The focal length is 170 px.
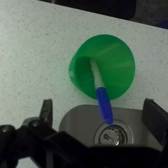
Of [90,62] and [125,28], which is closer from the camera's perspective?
[90,62]

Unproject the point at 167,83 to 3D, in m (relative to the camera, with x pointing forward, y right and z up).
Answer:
(0.332, 0.151, 0.001)

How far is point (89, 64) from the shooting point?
26.5 cm

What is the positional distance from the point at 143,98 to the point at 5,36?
251mm

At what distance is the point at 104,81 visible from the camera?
0.244m

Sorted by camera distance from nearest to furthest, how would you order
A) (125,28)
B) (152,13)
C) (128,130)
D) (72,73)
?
(72,73), (125,28), (128,130), (152,13)

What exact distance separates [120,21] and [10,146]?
270 millimetres

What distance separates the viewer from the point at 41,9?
255mm

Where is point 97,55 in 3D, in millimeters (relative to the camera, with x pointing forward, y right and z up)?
(266, 19, 43)

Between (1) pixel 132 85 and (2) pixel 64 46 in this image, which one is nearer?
(2) pixel 64 46

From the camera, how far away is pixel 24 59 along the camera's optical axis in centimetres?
24.8

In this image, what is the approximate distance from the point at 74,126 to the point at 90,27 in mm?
165

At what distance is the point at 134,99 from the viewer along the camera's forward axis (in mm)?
311

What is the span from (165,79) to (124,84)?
0.477 feet

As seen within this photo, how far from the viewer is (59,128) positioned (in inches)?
10.58

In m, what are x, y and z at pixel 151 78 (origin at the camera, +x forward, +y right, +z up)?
(0.321, 0.119, 0.010)

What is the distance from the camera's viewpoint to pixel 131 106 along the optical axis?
1.012ft

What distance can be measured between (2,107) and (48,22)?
0.146 meters

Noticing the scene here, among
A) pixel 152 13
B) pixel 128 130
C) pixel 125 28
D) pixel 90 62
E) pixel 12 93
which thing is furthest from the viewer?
pixel 152 13

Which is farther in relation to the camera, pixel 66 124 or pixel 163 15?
pixel 163 15

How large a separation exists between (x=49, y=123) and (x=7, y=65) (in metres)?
0.150

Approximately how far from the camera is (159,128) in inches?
5.50

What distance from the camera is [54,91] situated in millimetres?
264
